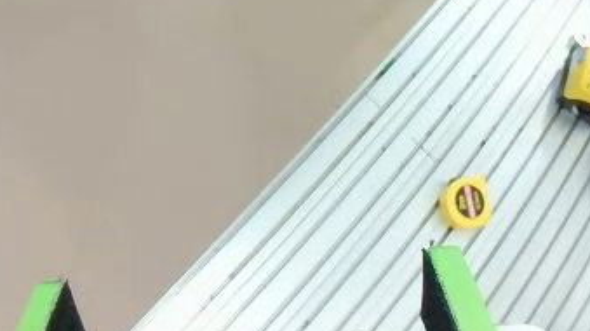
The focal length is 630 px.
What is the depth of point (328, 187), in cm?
68.4
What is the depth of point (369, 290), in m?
0.653
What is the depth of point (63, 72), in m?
0.526
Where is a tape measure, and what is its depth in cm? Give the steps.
Location: (467, 201)
Edge pixels: (465, 176), (465, 229)
Span in the image = 229 - 176 = 53 px
Physical span ≈ 6.0 cm
Distance from the camera = focal length · physical span / span in the image = 630 · 6.0 / 53 = 71.3 cm
